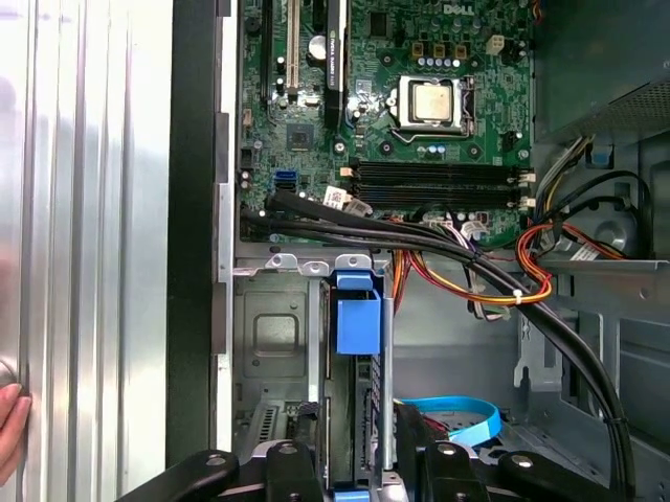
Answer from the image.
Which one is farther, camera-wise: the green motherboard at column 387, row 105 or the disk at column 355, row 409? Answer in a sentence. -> Of the green motherboard at column 387, row 105 and the disk at column 355, row 409, the one sitting further away is the green motherboard.
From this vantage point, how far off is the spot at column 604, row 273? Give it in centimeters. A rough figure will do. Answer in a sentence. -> The range from the camera to the spot at column 604, row 273 is 26 centimeters.
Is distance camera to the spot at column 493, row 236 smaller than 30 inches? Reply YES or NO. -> YES
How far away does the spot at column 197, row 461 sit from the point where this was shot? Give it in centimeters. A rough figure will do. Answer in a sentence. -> The spot at column 197, row 461 is at a depth of 10 centimeters.
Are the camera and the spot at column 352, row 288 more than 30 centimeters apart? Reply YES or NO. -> NO
